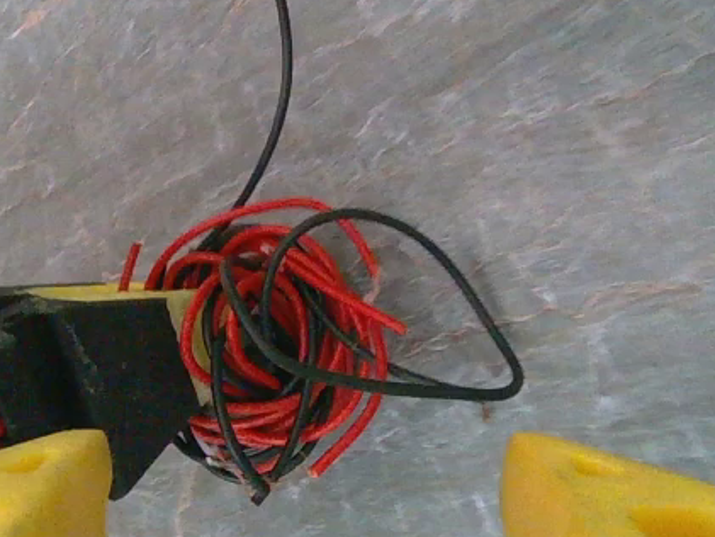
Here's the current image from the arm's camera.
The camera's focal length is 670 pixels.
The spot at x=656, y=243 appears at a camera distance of 0.18 metres.
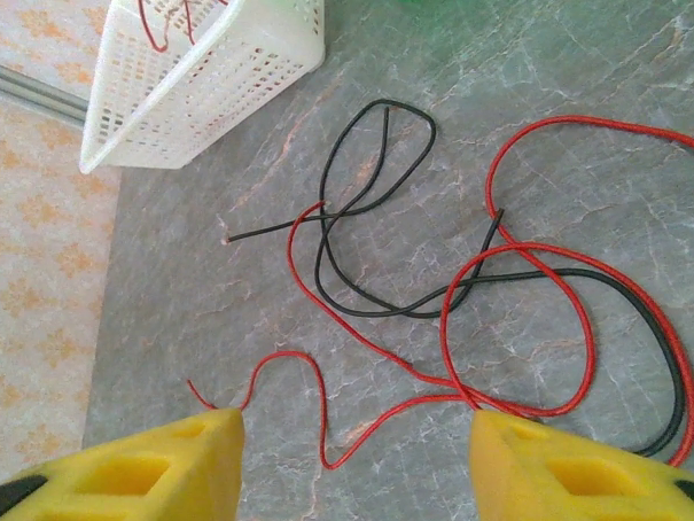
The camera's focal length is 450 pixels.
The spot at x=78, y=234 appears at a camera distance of 0.76 metres.
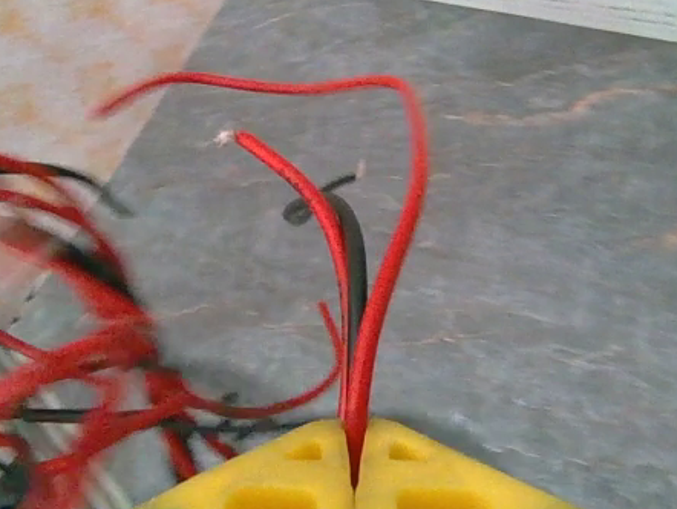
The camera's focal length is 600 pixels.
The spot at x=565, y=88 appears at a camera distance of 0.40 metres.
